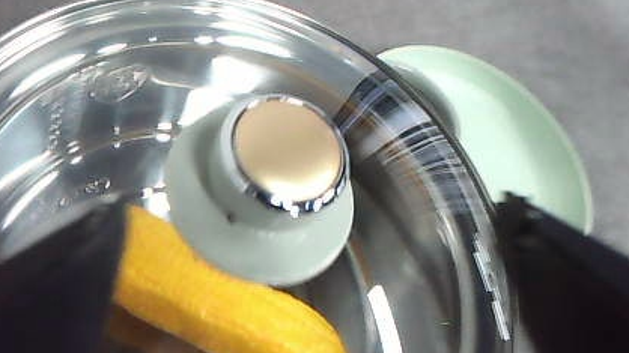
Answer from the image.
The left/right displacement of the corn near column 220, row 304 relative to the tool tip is 4 centimeters left.
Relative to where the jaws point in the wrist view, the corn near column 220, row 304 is 11 centimeters down.
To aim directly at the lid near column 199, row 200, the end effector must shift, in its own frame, down.
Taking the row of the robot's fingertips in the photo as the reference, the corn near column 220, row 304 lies below it.
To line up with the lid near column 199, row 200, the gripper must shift left.
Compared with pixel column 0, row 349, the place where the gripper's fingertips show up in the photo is higher.
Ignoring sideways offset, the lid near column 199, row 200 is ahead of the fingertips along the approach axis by 8 centimeters.
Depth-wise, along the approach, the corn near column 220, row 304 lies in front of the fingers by 12 centimeters.
